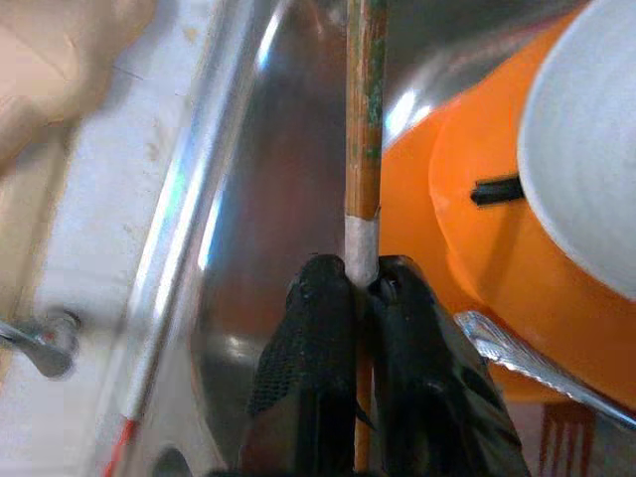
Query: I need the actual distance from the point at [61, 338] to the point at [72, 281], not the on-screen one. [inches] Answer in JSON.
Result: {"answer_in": 2.8}
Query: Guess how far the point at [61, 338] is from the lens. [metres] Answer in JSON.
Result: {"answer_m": 0.300}
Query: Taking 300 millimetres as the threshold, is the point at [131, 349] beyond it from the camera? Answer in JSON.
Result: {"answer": true}
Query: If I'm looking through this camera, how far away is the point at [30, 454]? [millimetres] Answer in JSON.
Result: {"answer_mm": 361}
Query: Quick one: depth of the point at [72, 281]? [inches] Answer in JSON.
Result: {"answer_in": 14.0}
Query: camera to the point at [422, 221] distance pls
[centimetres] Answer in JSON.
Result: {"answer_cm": 25.3}
